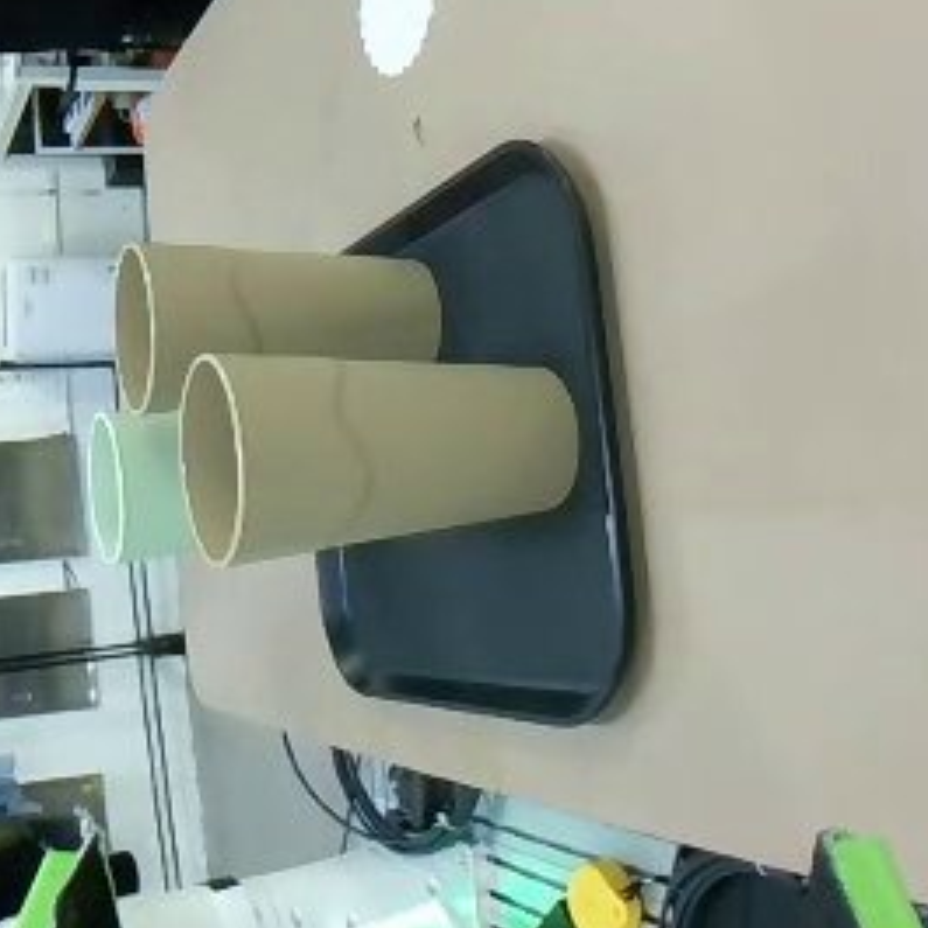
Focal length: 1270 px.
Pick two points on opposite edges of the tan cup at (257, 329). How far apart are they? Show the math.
Physical size ≈ 16.8 cm
Endpoints: (117, 329), (439, 329)
Size in the image = 439 - 117 = 322 px
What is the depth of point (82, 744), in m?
4.251
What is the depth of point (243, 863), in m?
4.101
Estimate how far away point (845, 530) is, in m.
0.409
